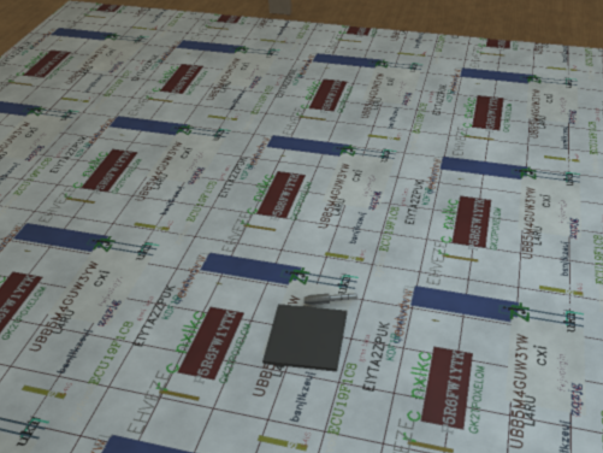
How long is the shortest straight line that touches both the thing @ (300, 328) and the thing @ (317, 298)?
0.004 m

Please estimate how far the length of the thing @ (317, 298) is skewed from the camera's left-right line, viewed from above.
3 degrees

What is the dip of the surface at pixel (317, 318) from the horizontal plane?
0 degrees

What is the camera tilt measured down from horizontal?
42 degrees

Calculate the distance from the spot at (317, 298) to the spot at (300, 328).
0.040 m

